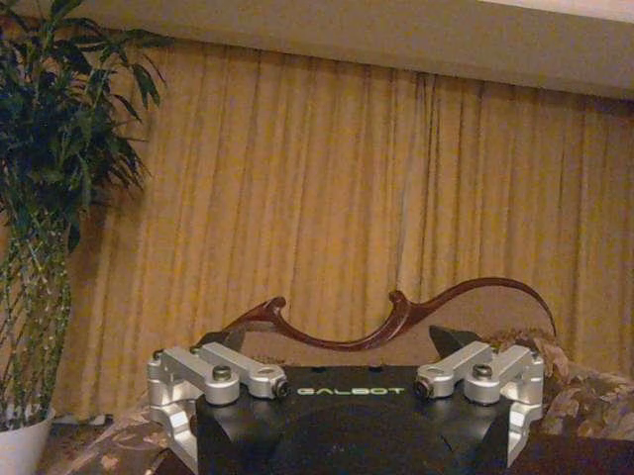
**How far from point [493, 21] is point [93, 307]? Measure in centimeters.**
Best guess: 253.8 cm.

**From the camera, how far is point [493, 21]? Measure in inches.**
Approximately 70.9 in.

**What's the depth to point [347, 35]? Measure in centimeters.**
Roughly 206.5 cm from the viewpoint.

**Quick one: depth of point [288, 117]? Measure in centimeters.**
It's 236.3 cm away.

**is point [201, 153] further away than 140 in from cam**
no

